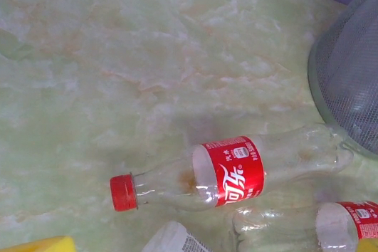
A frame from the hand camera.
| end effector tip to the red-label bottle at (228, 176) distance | 14 centimetres |
